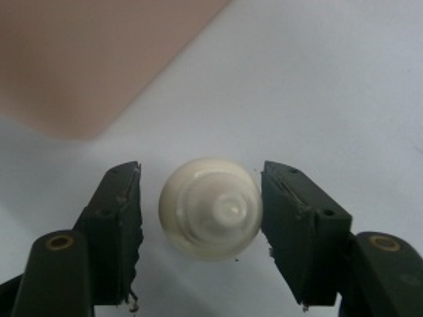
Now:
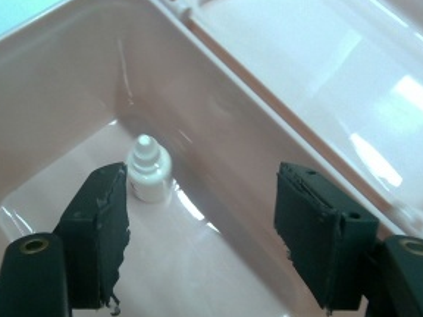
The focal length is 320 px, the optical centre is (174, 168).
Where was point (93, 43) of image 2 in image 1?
out of view
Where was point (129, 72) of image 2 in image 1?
out of view
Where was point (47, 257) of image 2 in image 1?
on the gripper
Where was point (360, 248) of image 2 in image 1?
on the gripper
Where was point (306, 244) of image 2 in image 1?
on the gripper
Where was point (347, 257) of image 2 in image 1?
on the gripper
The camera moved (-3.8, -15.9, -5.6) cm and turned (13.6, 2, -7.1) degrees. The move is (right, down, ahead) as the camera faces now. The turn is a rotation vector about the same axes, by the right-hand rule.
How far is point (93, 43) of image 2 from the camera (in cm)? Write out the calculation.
Match in image 1: out of view, so can't triangulate
Depth ≈ 18.8 cm
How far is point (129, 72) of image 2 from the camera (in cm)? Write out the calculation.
Match in image 1: out of view, so can't triangulate
Depth ≈ 22.5 cm
